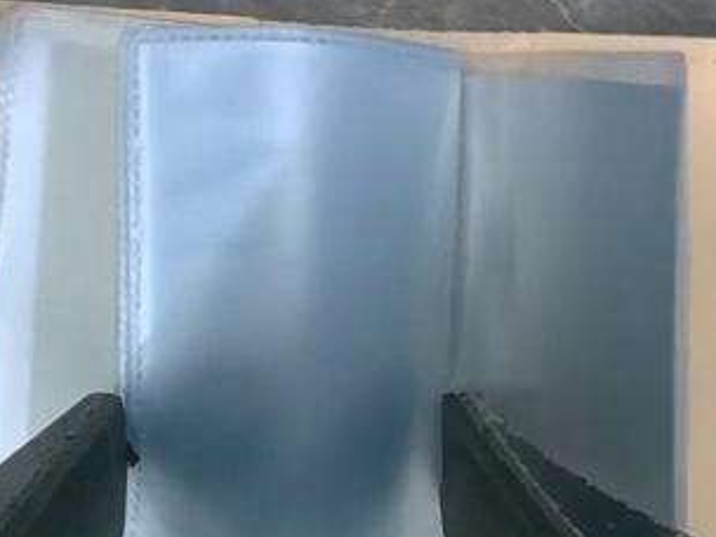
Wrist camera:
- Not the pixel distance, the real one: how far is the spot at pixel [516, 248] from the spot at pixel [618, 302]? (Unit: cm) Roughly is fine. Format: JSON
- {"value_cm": 2}
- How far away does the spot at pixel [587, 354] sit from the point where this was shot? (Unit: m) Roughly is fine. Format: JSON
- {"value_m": 0.16}
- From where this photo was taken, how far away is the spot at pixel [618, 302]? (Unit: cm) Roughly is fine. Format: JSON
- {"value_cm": 16}
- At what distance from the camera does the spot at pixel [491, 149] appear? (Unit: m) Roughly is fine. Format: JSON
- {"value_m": 0.16}
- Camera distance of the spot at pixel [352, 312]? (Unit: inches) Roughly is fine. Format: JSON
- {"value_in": 6}
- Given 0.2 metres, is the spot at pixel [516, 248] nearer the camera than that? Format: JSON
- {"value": true}
